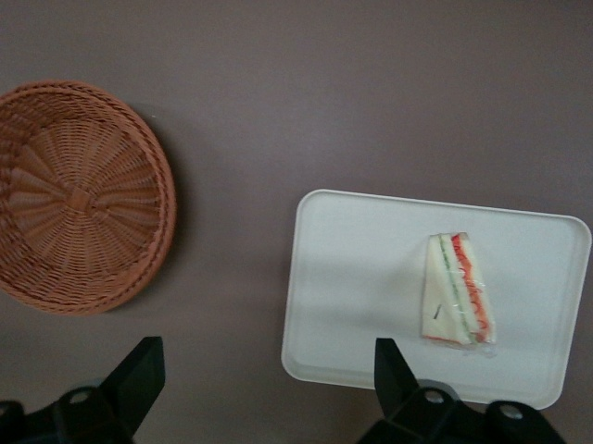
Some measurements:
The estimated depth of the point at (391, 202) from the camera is 47.1 cm.
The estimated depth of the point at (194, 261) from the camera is 49.7 cm.
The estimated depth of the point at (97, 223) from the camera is 48.6 cm.
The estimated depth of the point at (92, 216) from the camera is 48.6 cm.
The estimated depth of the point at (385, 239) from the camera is 47.6 cm.
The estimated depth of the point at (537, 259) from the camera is 46.7 cm.
